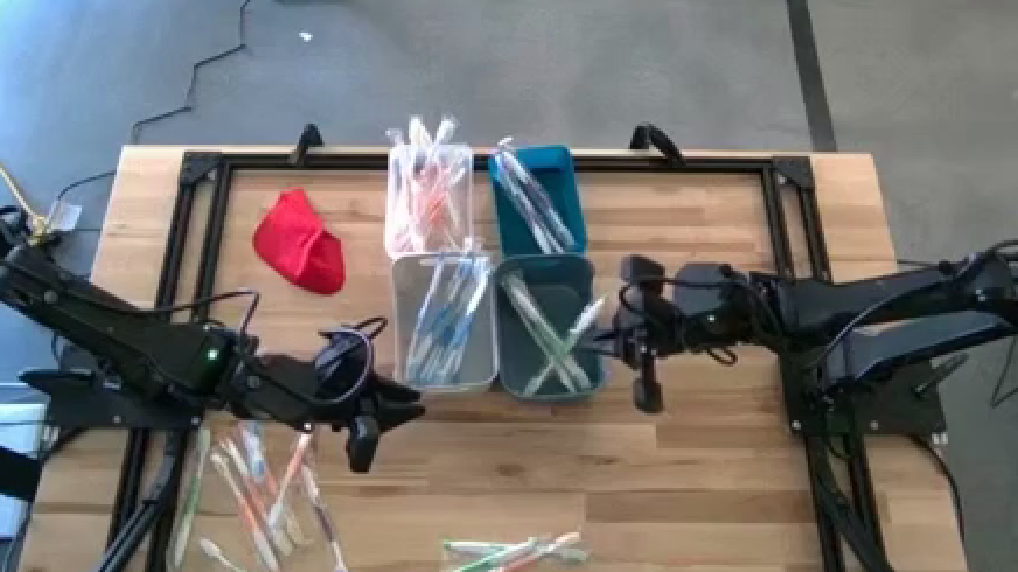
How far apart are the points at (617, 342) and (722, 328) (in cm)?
13.0
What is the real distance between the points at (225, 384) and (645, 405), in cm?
45.3
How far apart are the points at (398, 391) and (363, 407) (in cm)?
8.2
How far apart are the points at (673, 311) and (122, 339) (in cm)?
58.4
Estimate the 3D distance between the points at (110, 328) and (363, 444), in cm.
26.9
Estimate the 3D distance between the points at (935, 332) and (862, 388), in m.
0.129
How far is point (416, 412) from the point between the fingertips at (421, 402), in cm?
2.1
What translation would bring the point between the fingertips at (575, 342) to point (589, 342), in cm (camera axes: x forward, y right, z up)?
-1.9, 1.5, 0.2
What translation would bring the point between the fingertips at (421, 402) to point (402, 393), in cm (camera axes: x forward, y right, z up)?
0.0, -2.2, 1.1
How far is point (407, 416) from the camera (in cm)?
85.1
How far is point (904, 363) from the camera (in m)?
0.869
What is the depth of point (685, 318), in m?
0.846
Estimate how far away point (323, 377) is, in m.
0.795
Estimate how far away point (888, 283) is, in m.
0.751
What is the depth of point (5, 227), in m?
0.709
